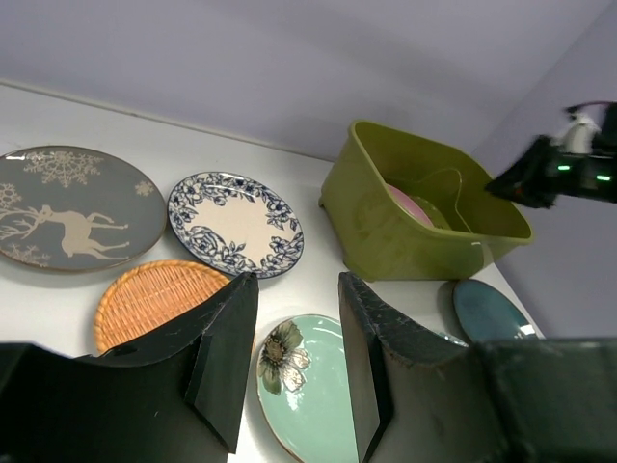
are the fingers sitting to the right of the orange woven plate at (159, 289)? yes
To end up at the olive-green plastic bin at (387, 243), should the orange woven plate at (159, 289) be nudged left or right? right
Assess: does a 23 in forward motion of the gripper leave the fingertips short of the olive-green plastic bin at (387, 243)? no
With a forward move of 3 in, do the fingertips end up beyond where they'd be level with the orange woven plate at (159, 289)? no
